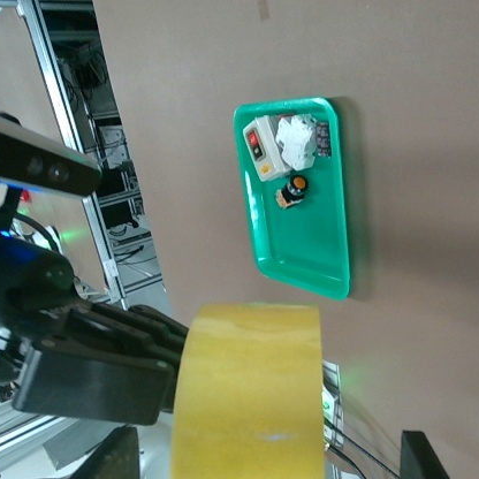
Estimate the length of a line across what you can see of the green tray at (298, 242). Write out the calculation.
Actual span ≈ 33.2 cm
Edge pixels: (284, 100), (299, 285)
Apparent span = √((299 − 284)² + (285 − 100)²) = 186 px
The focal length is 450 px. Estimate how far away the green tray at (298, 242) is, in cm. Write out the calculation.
Depth = focal length × actual span ÷ apparent span = 450 × 33.2 ÷ 186 = 80.3 cm
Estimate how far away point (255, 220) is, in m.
0.90
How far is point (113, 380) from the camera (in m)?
0.21
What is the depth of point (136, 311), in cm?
27.5
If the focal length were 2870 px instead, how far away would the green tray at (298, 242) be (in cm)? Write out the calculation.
Depth = focal length × actual span ÷ apparent span = 2870 × 33.2 ÷ 186 = 512.3 cm
